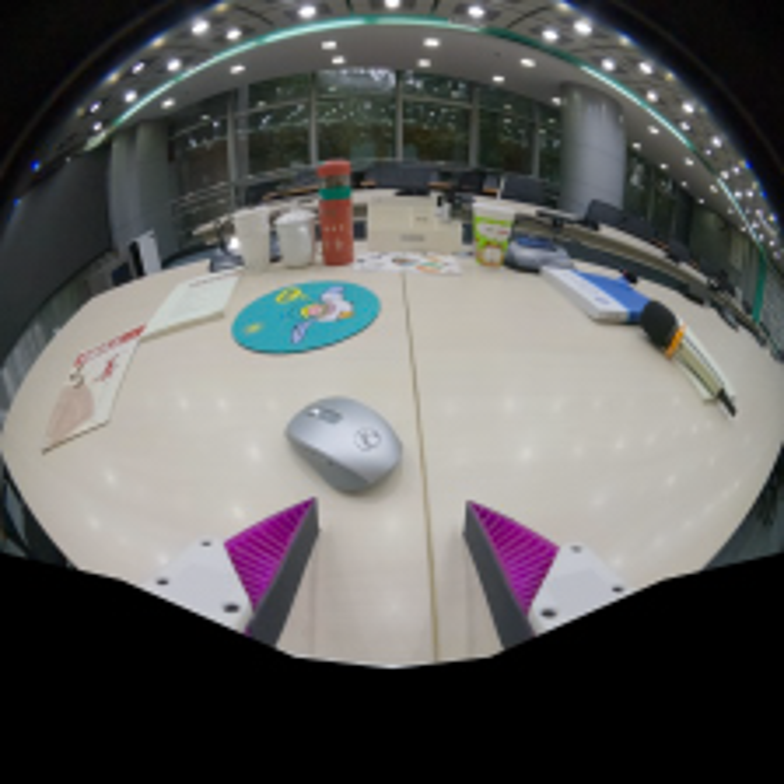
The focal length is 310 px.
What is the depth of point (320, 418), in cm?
23.0
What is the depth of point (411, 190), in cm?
153.1
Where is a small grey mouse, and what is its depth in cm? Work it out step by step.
Pixel: (344, 439)
Endpoints: (316, 470), (373, 413)
Size in pixels = sqrt((373 - 316)^2 + (470 - 413)^2) = 81 px
True size: about 6.0 cm
Distance from the camera = focal length * true size / size in pixels = 310 * 6.0 / 81 = 23.0 cm
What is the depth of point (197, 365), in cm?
33.4
